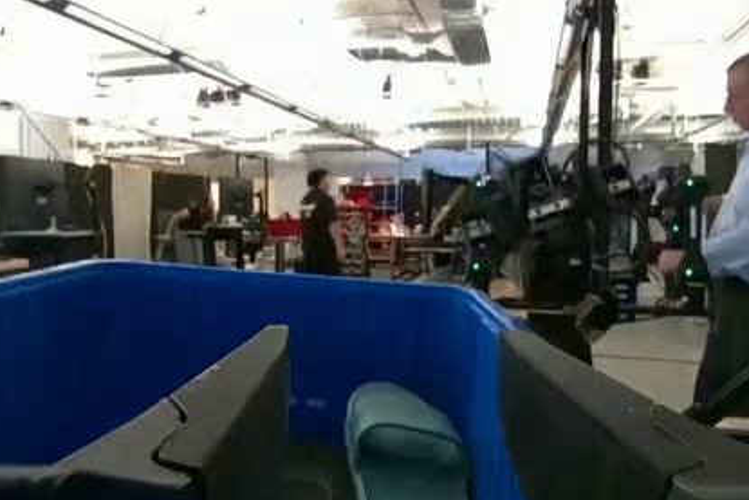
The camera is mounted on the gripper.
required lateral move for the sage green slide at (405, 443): right
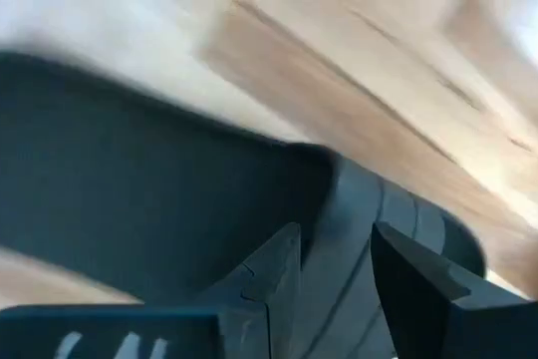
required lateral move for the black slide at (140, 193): left
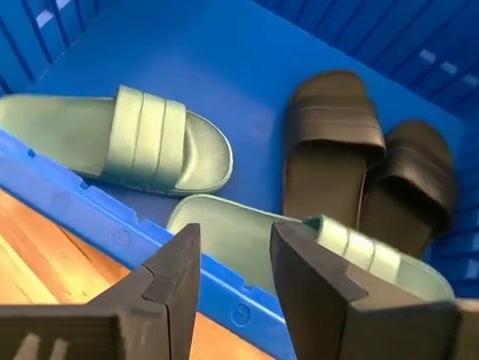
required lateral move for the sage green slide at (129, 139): left
